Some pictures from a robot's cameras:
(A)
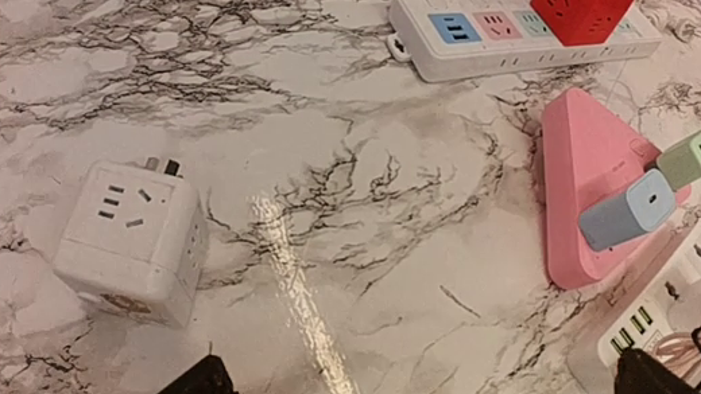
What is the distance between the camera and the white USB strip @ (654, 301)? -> 24.2 centimetres.
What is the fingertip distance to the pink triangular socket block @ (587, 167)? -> 21.5 centimetres.
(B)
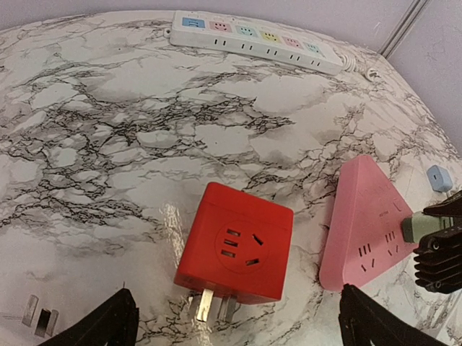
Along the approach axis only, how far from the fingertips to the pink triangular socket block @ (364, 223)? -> 9.5 centimetres.
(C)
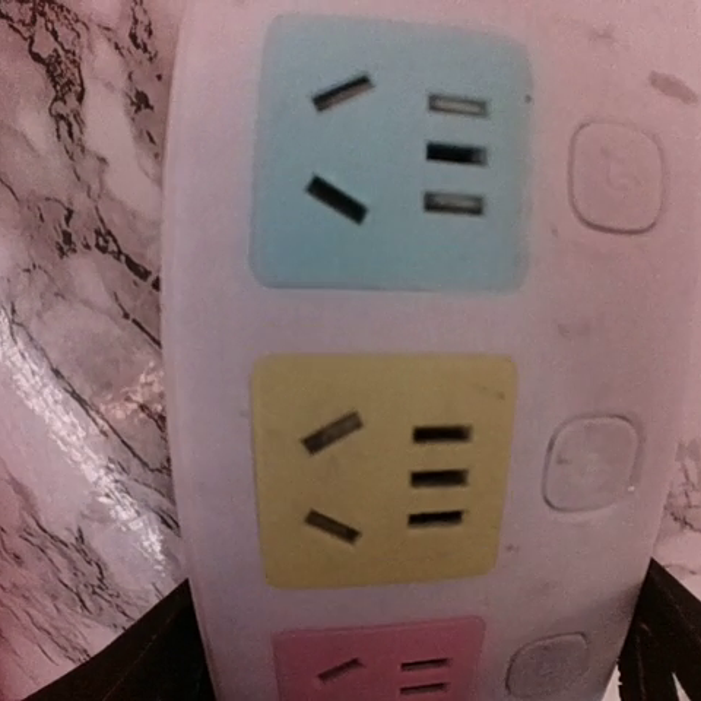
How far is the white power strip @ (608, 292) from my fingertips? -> 7.0 centimetres.
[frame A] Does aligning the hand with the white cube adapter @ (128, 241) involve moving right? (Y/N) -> N.
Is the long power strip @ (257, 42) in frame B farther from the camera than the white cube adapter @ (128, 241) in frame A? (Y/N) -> Y.
